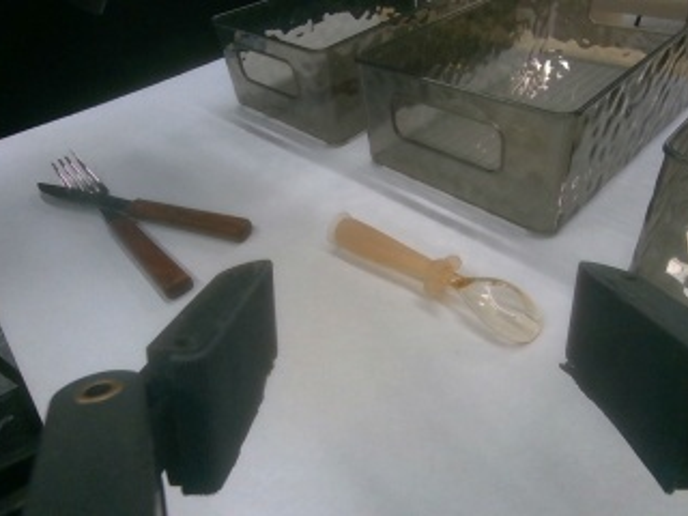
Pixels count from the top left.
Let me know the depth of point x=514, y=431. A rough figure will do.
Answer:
18 centimetres
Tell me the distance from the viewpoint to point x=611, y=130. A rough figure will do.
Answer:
25 centimetres
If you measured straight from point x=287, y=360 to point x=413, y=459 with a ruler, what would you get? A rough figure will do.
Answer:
8 centimetres
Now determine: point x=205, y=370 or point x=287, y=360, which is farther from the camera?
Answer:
Point x=287, y=360
